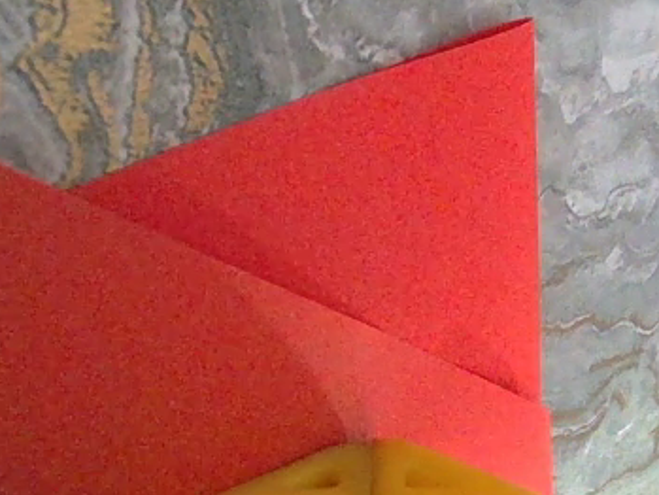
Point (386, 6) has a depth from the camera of 7.7 cm.
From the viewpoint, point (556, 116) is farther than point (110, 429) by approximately 4.0 cm.
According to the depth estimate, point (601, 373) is 13.8 cm from the camera.
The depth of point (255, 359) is 7.3 cm.
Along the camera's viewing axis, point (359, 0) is 7.4 cm out.
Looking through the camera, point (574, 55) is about 10.4 cm away.
